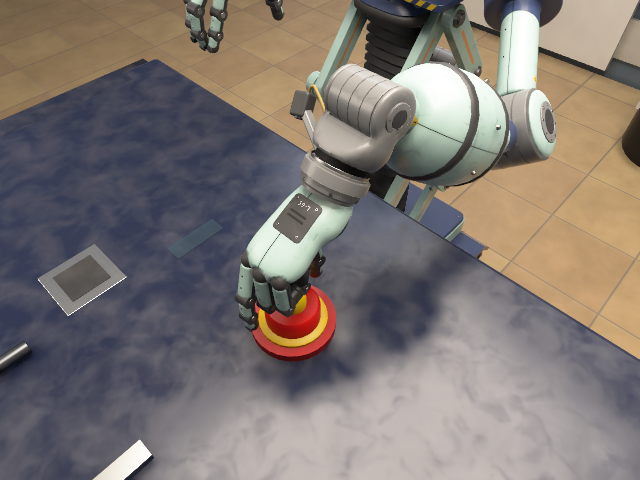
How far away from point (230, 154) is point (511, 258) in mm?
1360

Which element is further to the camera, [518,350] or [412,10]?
[412,10]

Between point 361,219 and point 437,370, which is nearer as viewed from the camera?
point 437,370

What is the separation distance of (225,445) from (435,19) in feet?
2.788

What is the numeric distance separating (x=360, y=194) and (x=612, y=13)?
2655 millimetres

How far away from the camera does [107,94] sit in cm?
88.7

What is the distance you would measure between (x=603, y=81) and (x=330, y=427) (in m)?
2.788

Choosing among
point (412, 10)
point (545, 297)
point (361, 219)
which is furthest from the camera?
point (545, 297)

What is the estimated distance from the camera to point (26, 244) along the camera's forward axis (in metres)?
0.654

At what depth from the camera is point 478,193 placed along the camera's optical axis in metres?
2.041

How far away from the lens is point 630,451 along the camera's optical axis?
480 mm

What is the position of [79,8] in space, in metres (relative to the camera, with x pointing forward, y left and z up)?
(3.168, 1.565, 1.506)

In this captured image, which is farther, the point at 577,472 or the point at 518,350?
the point at 518,350

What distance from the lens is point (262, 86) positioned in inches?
101.17

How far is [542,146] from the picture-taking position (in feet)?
2.002

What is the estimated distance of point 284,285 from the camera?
0.438 m

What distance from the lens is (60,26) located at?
300.6cm

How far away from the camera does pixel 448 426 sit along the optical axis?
496mm

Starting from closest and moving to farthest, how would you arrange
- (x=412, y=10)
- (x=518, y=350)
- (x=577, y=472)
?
1. (x=577, y=472)
2. (x=518, y=350)
3. (x=412, y=10)

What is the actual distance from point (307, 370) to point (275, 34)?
2.786m

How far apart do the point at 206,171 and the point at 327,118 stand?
362mm

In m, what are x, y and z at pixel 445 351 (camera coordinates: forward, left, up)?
(0.551, -0.142, -0.126)

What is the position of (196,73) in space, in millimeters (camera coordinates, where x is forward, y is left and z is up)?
(2653, 673, 907)
